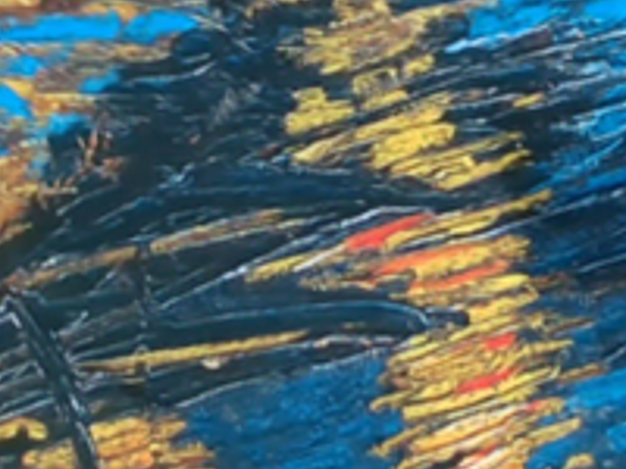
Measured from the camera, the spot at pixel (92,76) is 42 centimeters away.
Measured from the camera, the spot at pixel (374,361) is 41 centimeters away.
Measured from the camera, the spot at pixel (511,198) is 40 centimeters away.
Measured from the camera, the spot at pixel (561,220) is 40 centimeters away.
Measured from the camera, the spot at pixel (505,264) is 40 centimeters away.
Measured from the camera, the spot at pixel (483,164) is 40 centimeters away.
